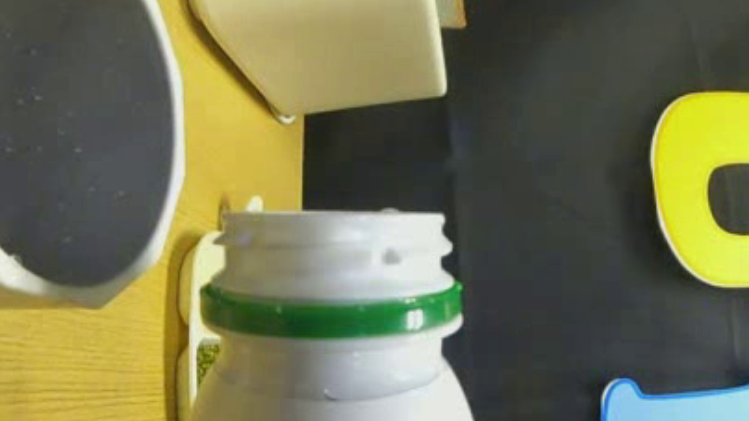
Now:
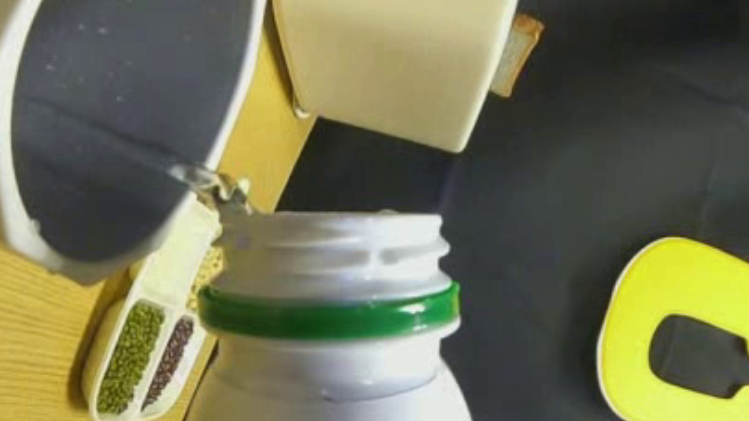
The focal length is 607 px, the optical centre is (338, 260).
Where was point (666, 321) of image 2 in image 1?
[714, 176]
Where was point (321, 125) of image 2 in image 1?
[310, 121]
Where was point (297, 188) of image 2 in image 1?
[312, 186]
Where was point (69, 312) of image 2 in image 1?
[149, 369]
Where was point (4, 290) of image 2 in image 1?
[76, 367]
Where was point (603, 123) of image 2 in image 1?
[566, 18]
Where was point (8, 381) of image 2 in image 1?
out of view
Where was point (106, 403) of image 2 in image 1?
out of view
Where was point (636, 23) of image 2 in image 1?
out of view
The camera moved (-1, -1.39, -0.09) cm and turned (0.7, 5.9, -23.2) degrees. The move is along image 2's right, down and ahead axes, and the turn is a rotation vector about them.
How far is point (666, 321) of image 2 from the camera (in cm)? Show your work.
Match in image 1: (714, 176)
Lens distortion: too large to triangulate
Estimated depth ≈ 74.9 cm
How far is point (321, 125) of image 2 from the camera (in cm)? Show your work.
Match in image 1: (310, 121)
Lens distortion: too large to triangulate
Estimated depth ≈ 79.6 cm
